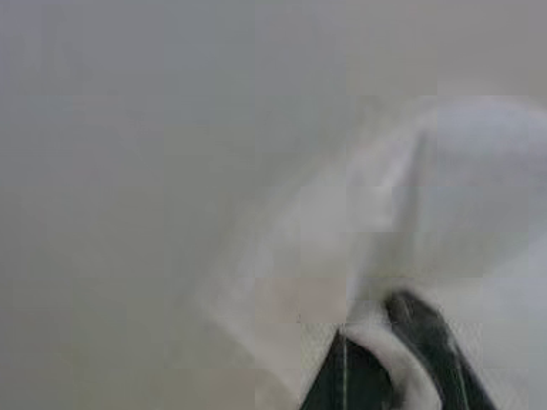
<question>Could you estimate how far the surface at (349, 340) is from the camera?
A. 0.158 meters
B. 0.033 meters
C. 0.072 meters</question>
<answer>C.</answer>
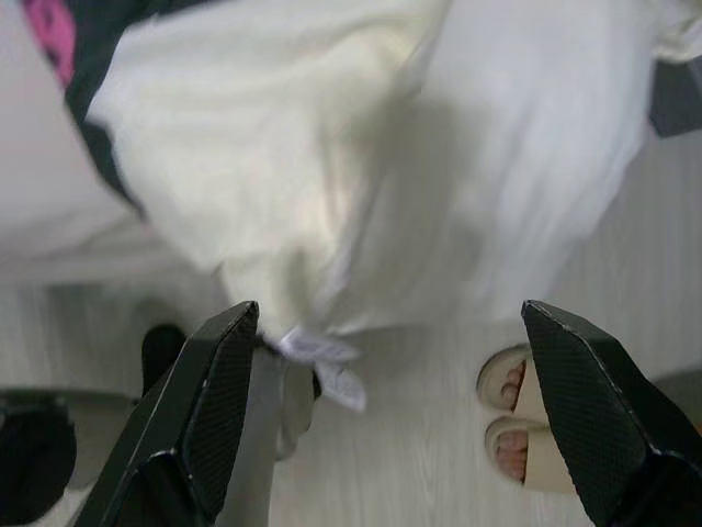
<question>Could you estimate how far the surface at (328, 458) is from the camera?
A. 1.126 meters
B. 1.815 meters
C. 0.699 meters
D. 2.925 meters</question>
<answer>C.</answer>
